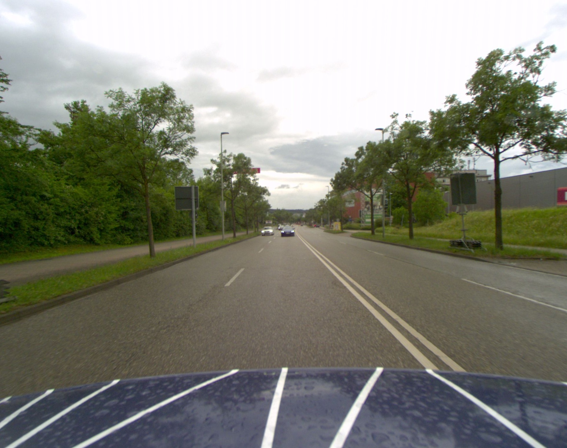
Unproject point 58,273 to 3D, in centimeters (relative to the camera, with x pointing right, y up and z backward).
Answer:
(-799, -175, -1004)

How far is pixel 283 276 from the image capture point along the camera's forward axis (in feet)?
30.4

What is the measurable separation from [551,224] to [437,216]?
20823 mm

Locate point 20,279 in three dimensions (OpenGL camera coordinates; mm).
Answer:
(-8297, -1750, -8915)

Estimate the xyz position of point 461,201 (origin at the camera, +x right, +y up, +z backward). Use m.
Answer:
(9.03, 1.11, -14.13)

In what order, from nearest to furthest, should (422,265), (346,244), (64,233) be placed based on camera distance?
1. (422,265)
2. (64,233)
3. (346,244)

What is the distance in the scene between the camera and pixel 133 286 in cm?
847

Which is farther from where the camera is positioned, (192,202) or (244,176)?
(244,176)

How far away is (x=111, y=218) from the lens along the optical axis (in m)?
21.5

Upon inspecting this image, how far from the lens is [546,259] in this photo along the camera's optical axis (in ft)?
36.6

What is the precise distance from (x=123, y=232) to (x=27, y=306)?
18.9 meters

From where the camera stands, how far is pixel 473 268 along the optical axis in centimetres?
1066

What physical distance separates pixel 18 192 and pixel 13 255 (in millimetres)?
3252

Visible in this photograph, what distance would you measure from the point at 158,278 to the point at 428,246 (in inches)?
612

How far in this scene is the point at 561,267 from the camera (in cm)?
1018

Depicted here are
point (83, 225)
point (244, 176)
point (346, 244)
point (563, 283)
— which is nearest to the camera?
point (563, 283)

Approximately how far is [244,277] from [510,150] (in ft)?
41.8

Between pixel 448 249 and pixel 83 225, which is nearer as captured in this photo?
pixel 448 249

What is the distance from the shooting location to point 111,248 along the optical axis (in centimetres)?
1897

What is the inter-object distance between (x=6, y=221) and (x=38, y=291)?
379 inches

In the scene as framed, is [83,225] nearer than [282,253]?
No

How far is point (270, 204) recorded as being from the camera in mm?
49800

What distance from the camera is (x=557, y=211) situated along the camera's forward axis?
20058 mm
